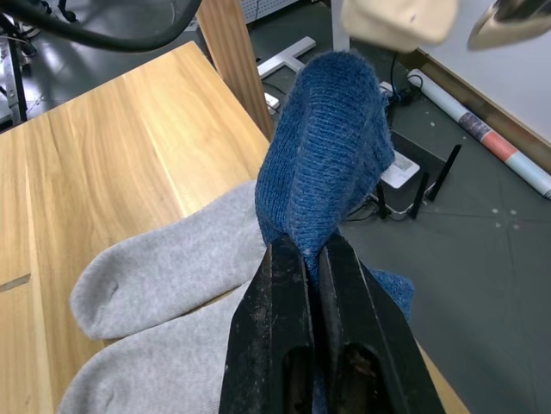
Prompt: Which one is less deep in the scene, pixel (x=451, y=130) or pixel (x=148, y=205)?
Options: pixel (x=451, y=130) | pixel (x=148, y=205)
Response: pixel (x=148, y=205)

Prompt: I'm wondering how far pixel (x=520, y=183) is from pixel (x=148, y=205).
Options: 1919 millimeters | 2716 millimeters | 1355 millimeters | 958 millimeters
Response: 958 millimeters

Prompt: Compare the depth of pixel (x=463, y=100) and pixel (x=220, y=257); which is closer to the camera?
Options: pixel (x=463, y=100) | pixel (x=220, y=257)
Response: pixel (x=220, y=257)

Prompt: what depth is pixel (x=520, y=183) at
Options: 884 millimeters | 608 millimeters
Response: 884 millimeters

